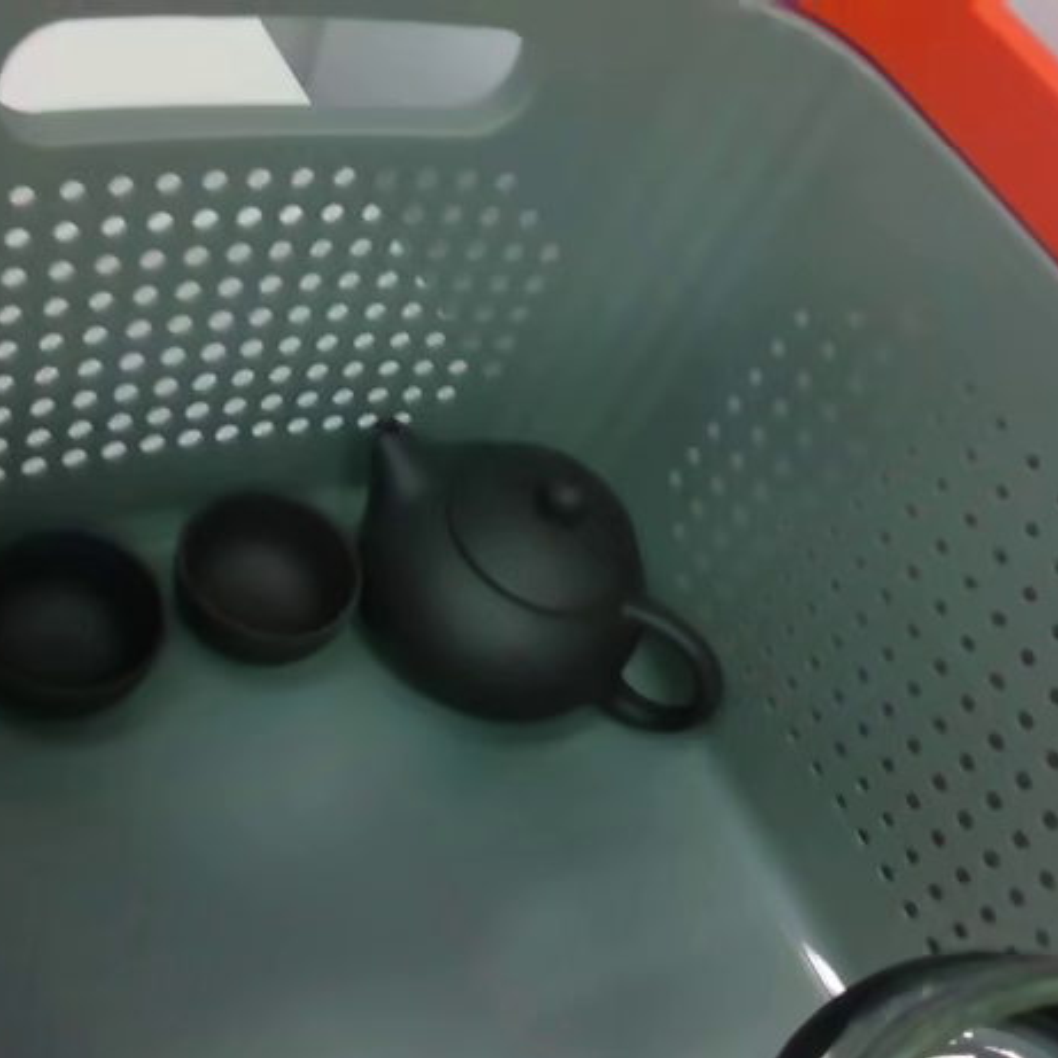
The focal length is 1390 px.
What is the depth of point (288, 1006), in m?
0.313
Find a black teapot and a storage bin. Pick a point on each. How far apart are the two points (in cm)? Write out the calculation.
Black teapot: at (508, 602), depth ≈ 34.5 cm
Storage bin: at (701, 265), depth ≈ 34.2 cm
Offset in the image plane ≈ 9.5 cm
Depth offset = 34.5 − 34.2 = 0.3 cm
Total distance = √(offset in the image plane² + depth offset²) = √(9.5² + 0.3²) = 9.5 cm
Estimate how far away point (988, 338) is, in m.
0.296
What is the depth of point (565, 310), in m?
0.362
